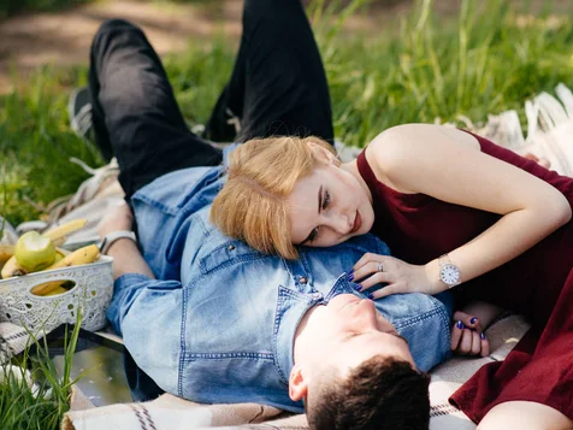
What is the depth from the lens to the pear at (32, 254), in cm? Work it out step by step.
Edges: (13, 251), (56, 251)
True span across the line of sight ~ 13.9 cm
Apparent span = 56 - 13 = 43 px
Focal length ~ 800 px
Distance from the camera = focal length * true span / apparent span = 800 * 13.9 / 43 = 258.6 cm
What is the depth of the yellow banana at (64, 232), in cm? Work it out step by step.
Edges: (48, 240), (85, 218)
True span across the line of sight ~ 15.2 cm
Apparent span = sqrt((85 - 48)**2 + (240 - 218)**2) = 43 px
Distance from the camera = focal length * true span / apparent span = 800 * 15.2 / 43 = 282.8 cm
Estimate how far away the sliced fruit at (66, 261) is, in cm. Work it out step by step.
Edges: (40, 296), (92, 244)
True span across the line of sight ~ 24.3 cm
Apparent span = sqrt((92 - 40)**2 + (296 - 244)**2) = 74 px
Distance from the camera = focal length * true span / apparent span = 800 * 24.3 / 74 = 262.7 cm
